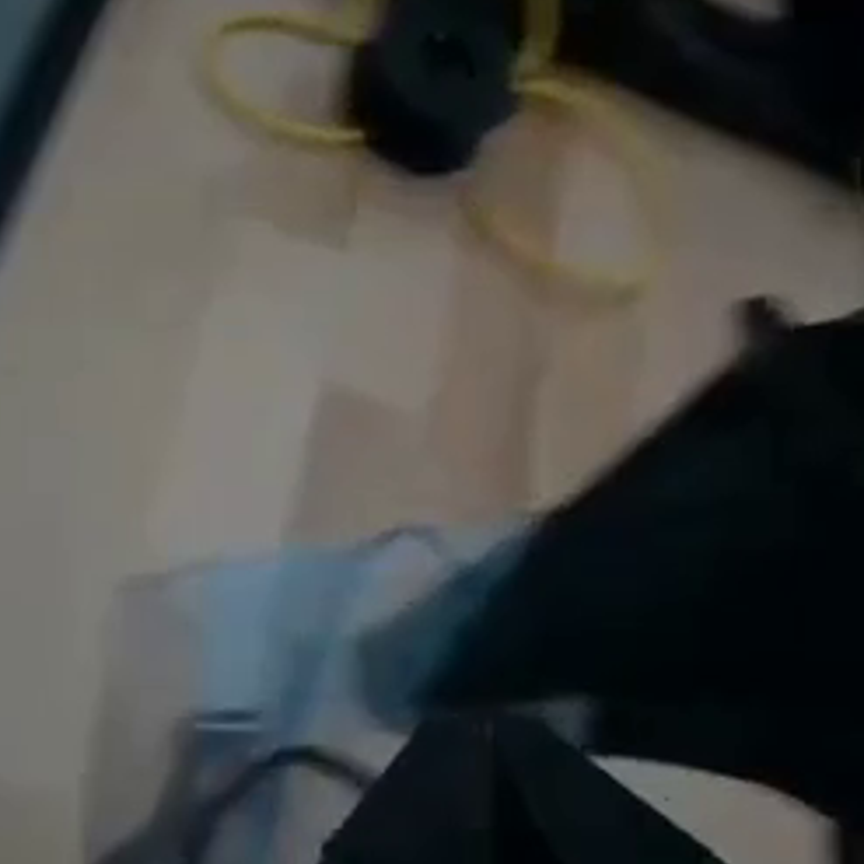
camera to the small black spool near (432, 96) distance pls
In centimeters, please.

44.3cm.

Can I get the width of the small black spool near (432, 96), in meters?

0.060m.

